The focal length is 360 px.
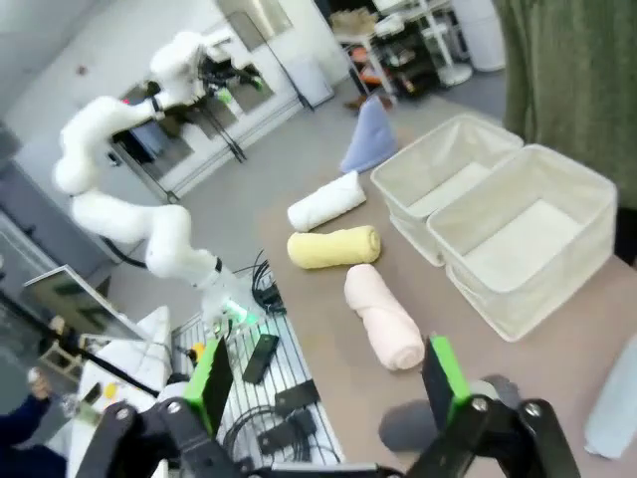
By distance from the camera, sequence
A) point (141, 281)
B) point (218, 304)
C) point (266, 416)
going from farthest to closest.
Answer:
point (141, 281), point (218, 304), point (266, 416)

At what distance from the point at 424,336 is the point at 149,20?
4270 mm

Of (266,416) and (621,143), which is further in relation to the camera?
(266,416)

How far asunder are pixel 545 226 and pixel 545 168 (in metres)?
0.115

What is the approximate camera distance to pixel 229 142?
4.208 m

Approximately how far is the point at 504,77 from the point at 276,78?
103.60 inches

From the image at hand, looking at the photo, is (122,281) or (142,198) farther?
(142,198)

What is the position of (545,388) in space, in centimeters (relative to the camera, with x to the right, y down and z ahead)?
(34.2, 21.4, 44.3)

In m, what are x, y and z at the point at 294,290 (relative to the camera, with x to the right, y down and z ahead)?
(-0.062, 0.104, 0.876)

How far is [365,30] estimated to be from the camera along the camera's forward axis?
9.357 ft

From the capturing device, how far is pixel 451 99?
9.230ft

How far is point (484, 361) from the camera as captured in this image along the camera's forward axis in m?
0.529

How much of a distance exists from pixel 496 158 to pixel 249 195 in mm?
2920

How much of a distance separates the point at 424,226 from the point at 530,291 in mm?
235

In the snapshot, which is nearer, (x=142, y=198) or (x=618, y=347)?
(x=618, y=347)

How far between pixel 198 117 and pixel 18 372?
3.377 metres

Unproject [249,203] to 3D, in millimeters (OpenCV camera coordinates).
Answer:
(-654, -407, 3302)

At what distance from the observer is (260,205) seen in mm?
3181

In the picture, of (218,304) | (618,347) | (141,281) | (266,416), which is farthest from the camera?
(141,281)

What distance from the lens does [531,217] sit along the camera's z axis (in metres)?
0.649

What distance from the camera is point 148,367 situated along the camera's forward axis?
3.515ft

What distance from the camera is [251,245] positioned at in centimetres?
281.5

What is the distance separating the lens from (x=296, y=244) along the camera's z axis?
85.6cm
